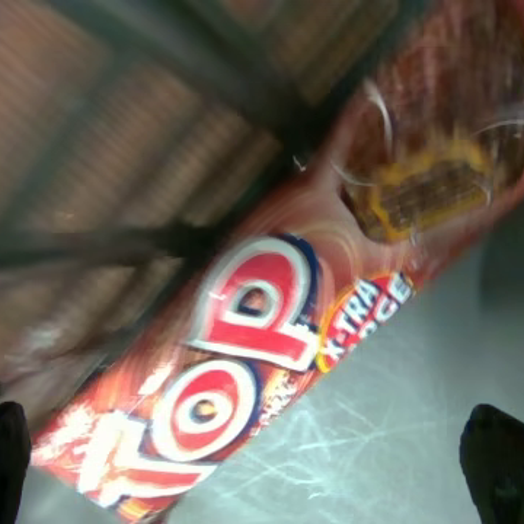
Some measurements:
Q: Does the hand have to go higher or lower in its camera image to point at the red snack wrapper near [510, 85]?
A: up
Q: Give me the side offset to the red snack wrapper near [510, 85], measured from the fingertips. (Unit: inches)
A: right 2.3 inches
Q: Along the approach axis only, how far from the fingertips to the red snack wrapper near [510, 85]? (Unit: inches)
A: roughly 1.4 inches
